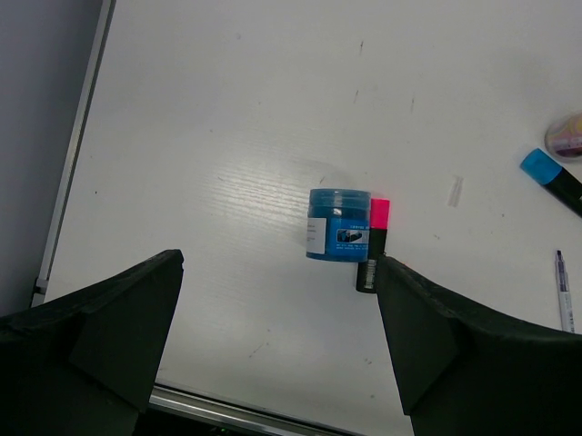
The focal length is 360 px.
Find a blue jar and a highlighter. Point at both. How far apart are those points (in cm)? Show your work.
Blue jar: pixel (338, 215), depth ≈ 34.6 cm
Highlighter: pixel (540, 167), depth ≈ 38.2 cm
Gap in the image plane ≈ 23.0 cm
Depth gap = 38.2 - 34.6 = 3.6 cm
Distance = sqrt(gap in the image plane^2 + depth gap^2) = sqrt(23.0^2 + 3.6^2) = 23.3 cm
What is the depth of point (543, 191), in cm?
39.5
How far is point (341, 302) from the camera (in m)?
0.406
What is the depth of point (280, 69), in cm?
41.4
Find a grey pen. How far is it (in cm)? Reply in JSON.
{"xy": [566, 315], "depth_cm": 39.0}
